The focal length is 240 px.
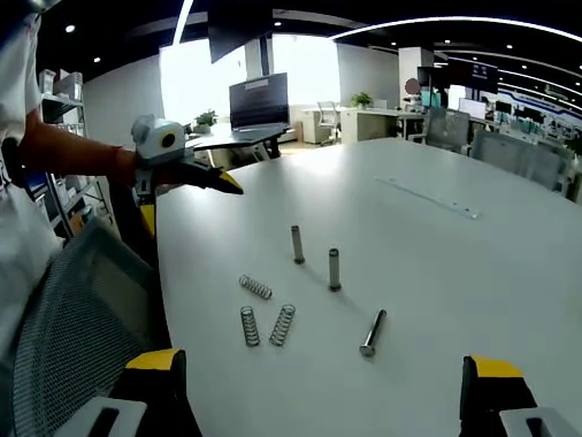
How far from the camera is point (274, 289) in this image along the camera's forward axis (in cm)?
31.4

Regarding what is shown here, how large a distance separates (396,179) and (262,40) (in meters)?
0.88

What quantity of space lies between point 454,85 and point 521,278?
9.490ft

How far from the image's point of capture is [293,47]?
3.99 m

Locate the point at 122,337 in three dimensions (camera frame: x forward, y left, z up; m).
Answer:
(0.219, 0.211, -0.135)

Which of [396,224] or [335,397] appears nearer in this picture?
[335,397]

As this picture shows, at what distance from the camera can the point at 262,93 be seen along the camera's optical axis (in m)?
0.97

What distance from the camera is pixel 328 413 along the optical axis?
161 millimetres

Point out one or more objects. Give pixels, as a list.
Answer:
- grey mesh chair (64, 339)

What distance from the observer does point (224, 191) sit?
38.5 cm

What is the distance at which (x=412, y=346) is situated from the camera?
0.20 meters

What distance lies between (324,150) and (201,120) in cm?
258.4

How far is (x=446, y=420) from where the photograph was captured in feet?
0.41

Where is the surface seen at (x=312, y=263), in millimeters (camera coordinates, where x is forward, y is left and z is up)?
(353, -31, -67)

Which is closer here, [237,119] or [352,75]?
[237,119]

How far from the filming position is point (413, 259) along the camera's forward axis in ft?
1.08

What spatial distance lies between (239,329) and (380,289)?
182mm

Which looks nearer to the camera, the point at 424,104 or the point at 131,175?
the point at 131,175
